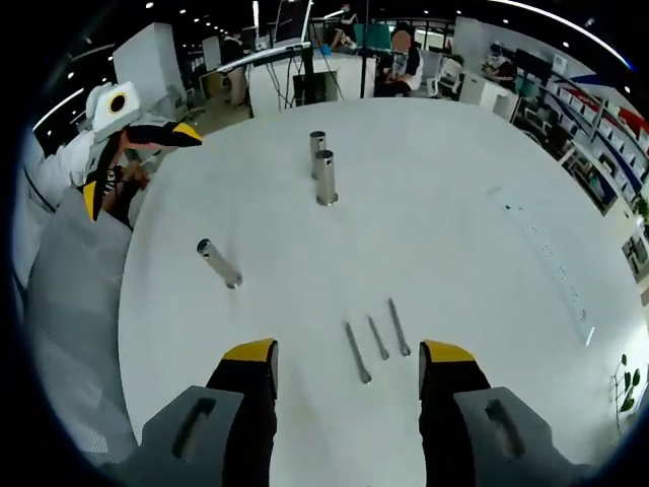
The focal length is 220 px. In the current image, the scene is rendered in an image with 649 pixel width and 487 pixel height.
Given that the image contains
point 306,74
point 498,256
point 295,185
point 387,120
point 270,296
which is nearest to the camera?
point 270,296

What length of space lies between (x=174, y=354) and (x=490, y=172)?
526 millimetres

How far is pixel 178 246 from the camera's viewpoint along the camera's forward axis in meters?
0.221

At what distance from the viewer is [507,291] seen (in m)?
0.180

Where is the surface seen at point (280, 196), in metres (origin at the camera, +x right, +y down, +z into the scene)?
(-0.075, -0.066, 0.263)

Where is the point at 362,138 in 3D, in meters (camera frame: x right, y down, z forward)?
(0.042, -0.197, 0.351)

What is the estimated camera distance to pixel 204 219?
0.803ft

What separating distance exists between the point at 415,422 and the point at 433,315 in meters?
0.097

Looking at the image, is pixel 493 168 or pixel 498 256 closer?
pixel 498 256

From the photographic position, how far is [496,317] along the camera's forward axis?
16.6 cm

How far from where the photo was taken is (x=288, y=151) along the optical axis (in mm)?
328

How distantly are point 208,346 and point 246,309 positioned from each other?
54 mm

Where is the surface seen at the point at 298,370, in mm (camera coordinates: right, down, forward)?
(-32, 97, 149)

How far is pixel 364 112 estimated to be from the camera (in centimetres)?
43.4

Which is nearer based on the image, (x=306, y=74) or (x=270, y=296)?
(x=270, y=296)

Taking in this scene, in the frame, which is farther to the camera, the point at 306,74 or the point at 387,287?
the point at 306,74

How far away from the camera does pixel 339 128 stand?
1.236 feet

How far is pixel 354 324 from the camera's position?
0.172 meters

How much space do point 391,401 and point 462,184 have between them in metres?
0.301

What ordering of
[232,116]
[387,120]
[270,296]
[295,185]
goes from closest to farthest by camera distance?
[270,296] < [295,185] < [387,120] < [232,116]

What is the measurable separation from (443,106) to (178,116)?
4.447m

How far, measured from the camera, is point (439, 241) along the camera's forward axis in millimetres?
219

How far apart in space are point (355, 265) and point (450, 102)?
757 millimetres
